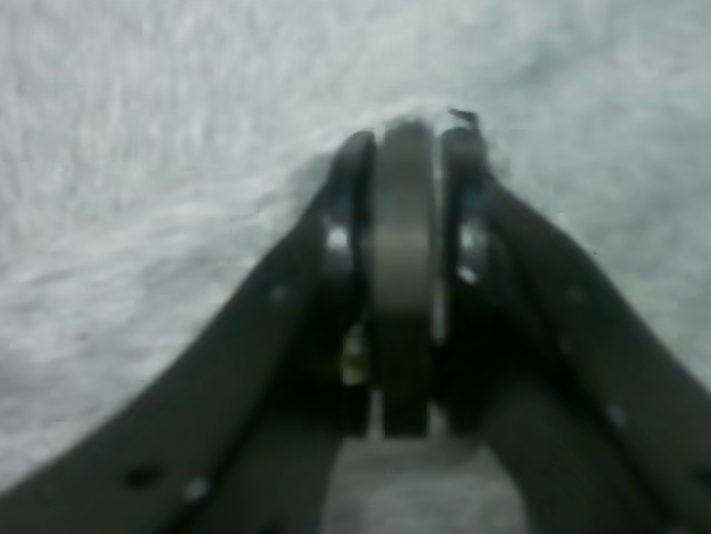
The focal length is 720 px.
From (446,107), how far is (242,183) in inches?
1.96

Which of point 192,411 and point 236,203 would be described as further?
point 236,203

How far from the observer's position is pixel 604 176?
158mm

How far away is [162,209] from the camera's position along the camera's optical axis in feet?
0.556

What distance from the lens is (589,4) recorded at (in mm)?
161

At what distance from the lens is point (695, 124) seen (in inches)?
6.15

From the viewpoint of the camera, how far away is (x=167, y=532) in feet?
0.187

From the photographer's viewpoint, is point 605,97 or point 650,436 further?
point 605,97

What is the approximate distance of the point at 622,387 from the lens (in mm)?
66

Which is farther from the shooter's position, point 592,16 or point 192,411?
point 592,16

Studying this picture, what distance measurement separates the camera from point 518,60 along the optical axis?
0.162 meters

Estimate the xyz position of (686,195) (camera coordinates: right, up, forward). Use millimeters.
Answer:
(77, 16, 156)

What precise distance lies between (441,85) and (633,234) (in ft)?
0.184

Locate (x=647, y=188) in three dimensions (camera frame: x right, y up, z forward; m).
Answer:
(0.068, 0.018, 0.157)

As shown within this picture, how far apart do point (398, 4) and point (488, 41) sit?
0.075 ft

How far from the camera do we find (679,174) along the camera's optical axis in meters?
0.156

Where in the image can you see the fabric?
[26, 16]
